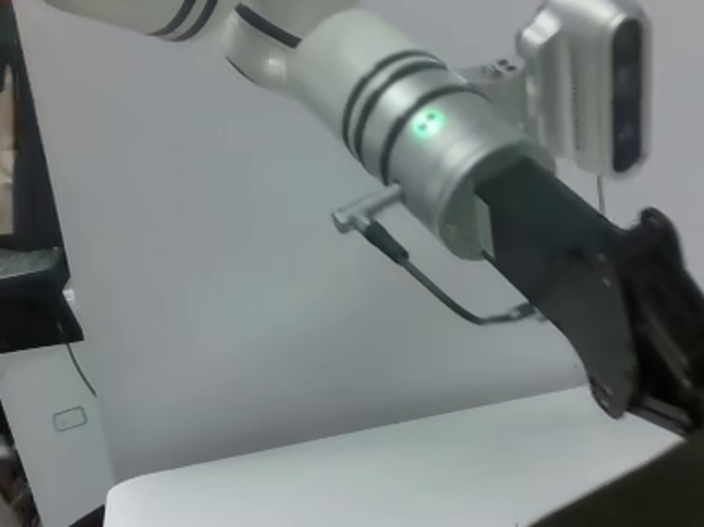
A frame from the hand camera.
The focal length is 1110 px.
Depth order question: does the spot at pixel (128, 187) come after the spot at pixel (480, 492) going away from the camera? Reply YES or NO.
YES.
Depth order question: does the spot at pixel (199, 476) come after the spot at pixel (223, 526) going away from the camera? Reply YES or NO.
YES.
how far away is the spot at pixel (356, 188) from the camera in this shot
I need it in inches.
From where the picture was taken, the spot at pixel (356, 188) is about 32.7 in away.
